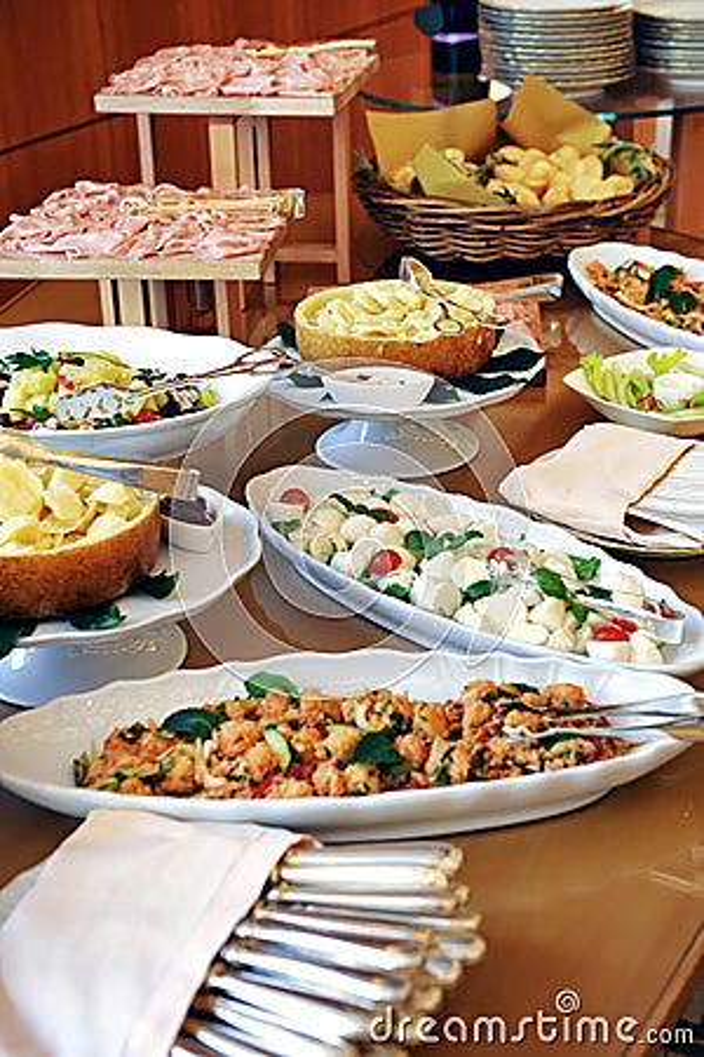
real length of the sliced ham @ (242, 71): 1.2 feet.
the white round plate @ (428, 407) major axis length: 1.0 feet.
